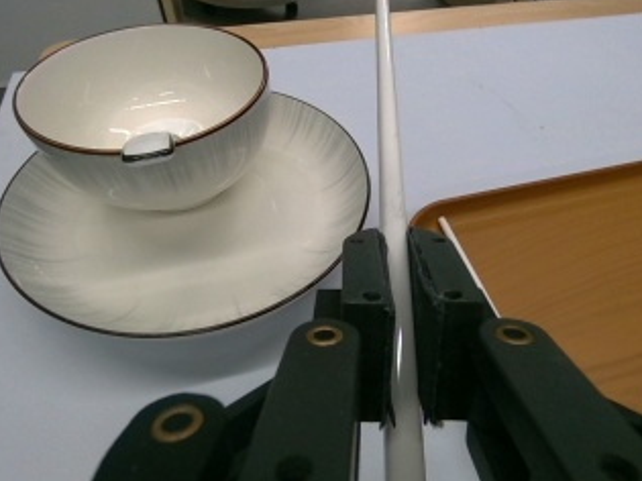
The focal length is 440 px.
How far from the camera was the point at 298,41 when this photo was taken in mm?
413

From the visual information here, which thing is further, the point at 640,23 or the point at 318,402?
the point at 640,23

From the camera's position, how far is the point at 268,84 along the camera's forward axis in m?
0.213

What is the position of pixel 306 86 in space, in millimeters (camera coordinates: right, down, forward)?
(-11, -119, 343)

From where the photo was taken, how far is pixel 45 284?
201 mm

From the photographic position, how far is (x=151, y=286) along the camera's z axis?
21.7 cm

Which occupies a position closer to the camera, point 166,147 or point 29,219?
point 166,147

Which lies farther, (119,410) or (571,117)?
(571,117)

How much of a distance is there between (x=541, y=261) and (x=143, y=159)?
0.647 feet

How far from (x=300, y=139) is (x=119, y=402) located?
0.560ft

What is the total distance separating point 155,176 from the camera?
19.0cm

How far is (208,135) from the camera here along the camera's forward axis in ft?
0.611

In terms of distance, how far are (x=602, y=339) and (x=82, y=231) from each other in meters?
0.264

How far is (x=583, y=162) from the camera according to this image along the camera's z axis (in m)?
0.288

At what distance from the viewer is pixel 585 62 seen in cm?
37.7

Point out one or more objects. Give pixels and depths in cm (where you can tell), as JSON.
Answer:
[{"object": "white chopstick", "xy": [386, 127]}, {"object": "white bowl", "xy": [135, 109], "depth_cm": 25.3}, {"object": "white plate", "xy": [253, 261], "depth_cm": 22.6}, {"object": "spoon handle", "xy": [145, 145], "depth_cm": 15.7}]

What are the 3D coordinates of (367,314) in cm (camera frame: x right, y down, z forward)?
(0.8, 1.3, 7.5)

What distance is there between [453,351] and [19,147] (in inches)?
12.57
